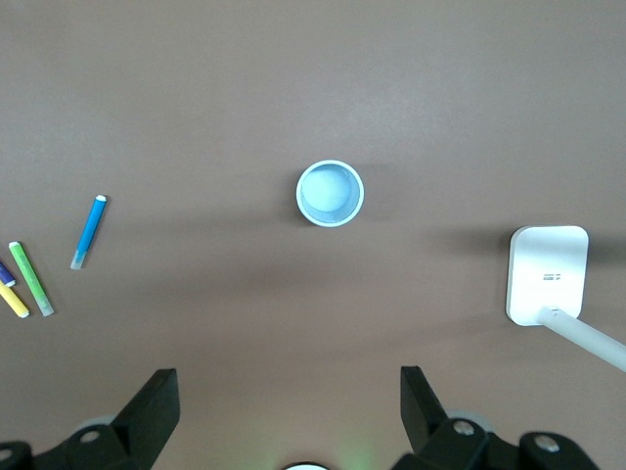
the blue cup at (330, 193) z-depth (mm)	598
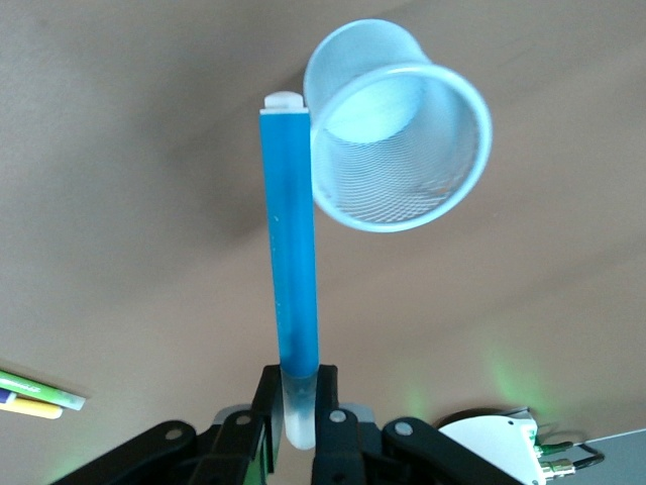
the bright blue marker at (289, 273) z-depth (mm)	132
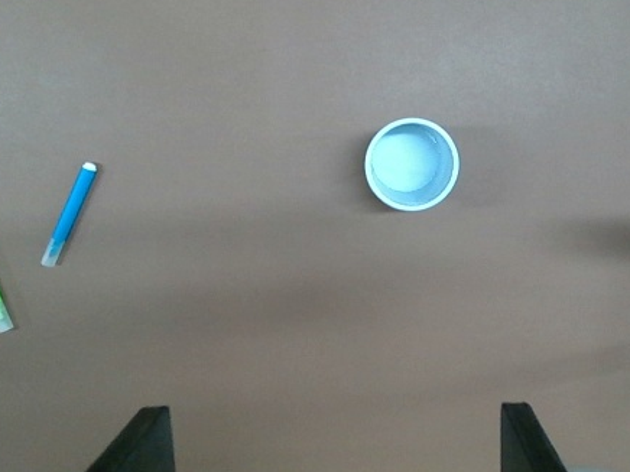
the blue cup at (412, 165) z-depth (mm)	618
